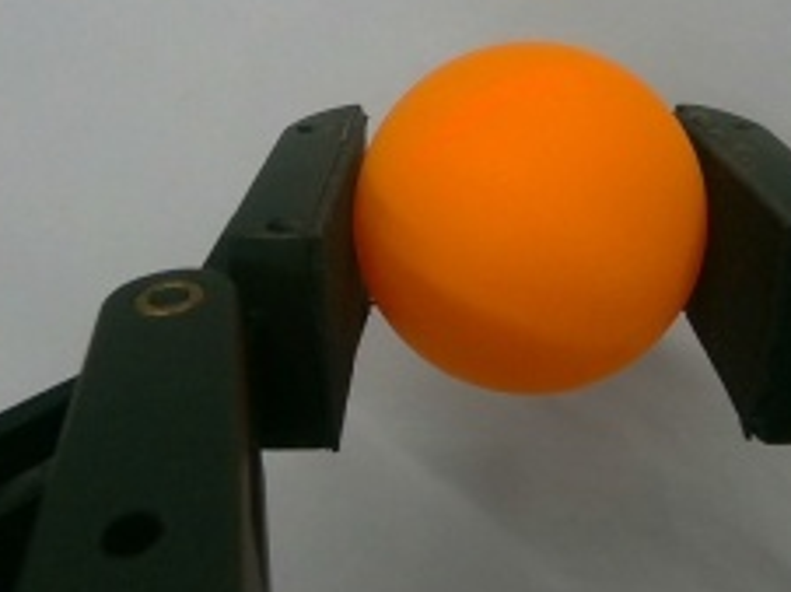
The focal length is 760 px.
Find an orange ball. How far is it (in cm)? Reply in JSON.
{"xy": [530, 211], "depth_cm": 7.6}
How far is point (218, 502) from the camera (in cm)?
4.9
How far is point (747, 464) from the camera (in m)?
0.122
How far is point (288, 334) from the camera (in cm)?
7.5
